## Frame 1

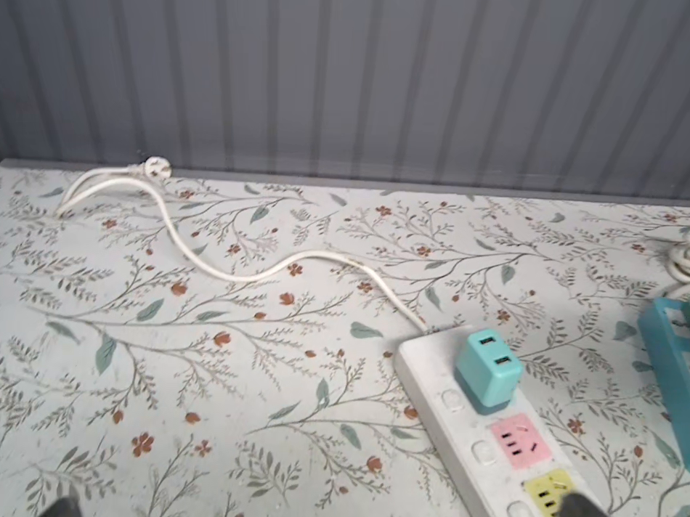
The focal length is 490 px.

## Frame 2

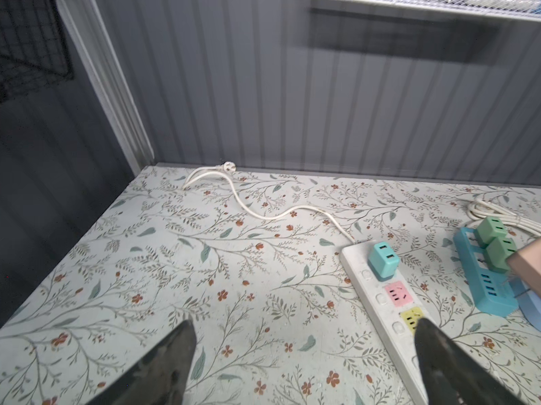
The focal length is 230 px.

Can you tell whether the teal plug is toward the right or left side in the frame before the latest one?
right
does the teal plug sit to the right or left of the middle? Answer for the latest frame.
right
